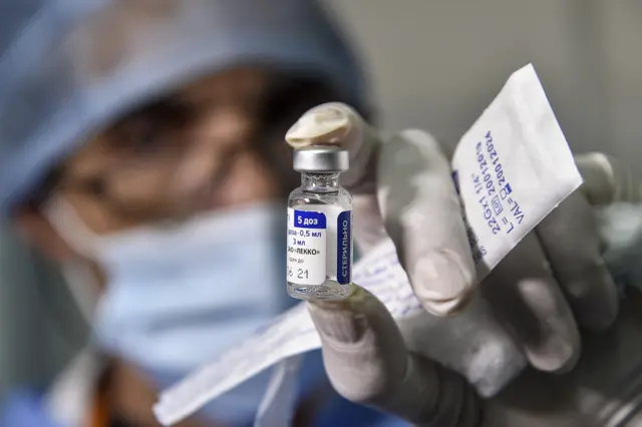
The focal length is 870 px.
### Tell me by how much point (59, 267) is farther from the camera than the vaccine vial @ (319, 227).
21.3 cm.

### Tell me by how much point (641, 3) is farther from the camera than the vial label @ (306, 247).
12.4 cm.

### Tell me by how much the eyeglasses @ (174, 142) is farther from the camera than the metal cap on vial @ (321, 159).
16.4 cm.

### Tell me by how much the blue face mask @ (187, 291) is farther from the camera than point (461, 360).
12.5 cm.

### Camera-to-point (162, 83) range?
37.0 cm.

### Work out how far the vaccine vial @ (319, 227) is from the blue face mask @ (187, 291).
17.5 cm.

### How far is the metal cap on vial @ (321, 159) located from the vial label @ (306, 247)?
2.2 cm.

